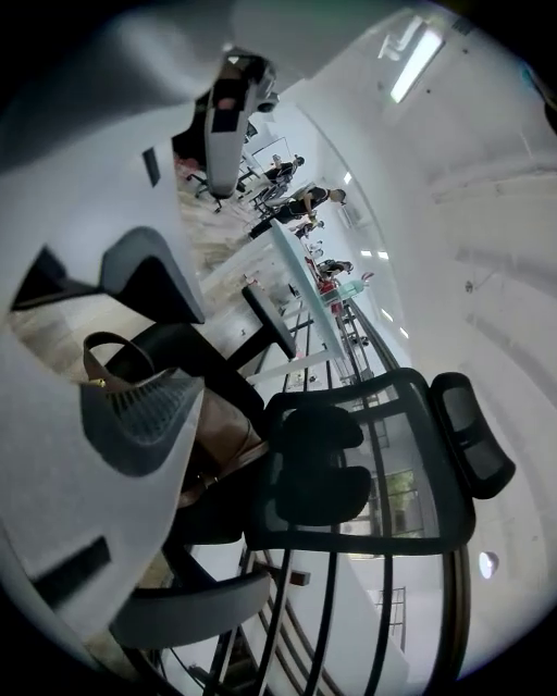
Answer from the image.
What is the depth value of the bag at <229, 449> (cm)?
28.2 cm

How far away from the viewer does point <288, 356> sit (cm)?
46.1 cm

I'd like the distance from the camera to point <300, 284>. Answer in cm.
71.5 cm

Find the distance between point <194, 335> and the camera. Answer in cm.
41.3 cm

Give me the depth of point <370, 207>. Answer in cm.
213.7 cm

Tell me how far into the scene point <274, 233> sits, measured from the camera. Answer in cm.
61.6 cm

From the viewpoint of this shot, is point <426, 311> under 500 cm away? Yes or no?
Yes

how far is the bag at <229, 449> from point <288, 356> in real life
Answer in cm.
28.0 cm

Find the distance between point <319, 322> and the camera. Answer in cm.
79.9 cm

